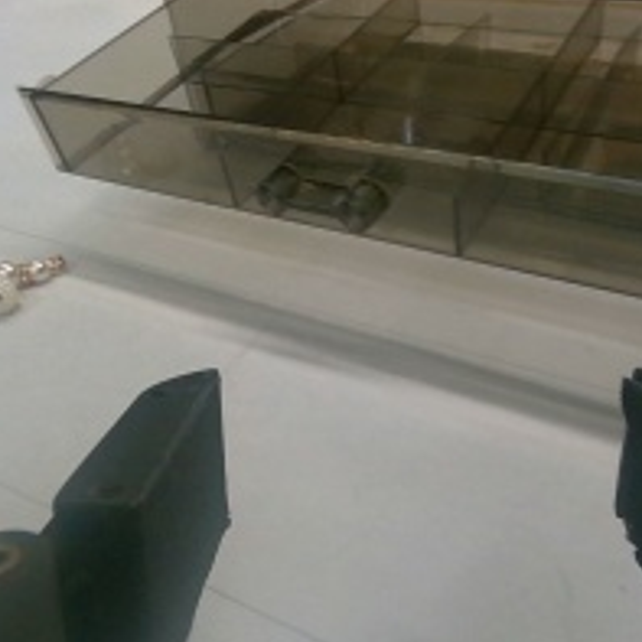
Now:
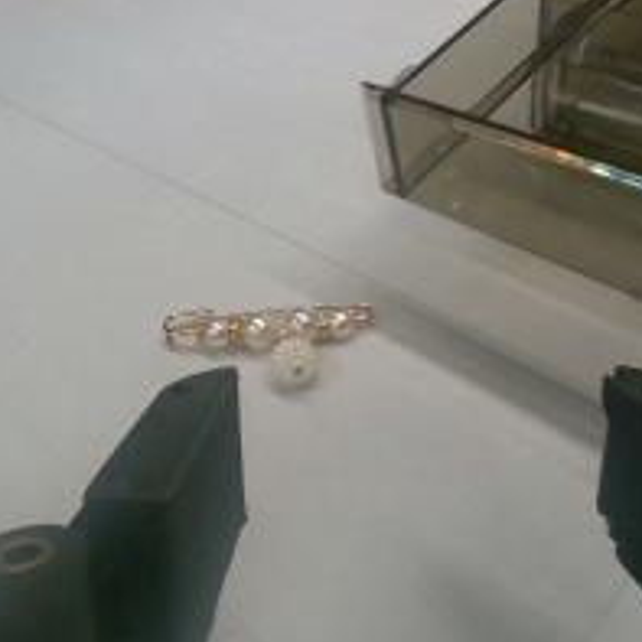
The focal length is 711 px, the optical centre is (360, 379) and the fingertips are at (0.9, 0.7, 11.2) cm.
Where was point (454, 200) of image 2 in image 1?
[124, 167]
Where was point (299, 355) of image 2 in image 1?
out of view
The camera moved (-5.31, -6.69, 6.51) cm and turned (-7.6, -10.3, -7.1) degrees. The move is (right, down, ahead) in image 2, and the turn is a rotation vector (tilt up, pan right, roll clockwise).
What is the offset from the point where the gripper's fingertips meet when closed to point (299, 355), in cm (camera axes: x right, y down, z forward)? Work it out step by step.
In image 1: out of view, so can't triangulate
Estimated depth ~ 18.3 cm
Right of the camera = (x - centre x) * depth / focal length = (299 - 360) * 18.3 / 711 = -1.6 cm
Down from the camera = (y - centre y) * depth / focal length = (355 - 379) * 18.3 / 711 = -0.6 cm
Offset = (right, down, depth) - fingertips = (-1.6, -0.6, 18.3) - (0.9, 0.7, 11.2) = (-2.5, -1.3, 7.1) cm
Between the fingers? no
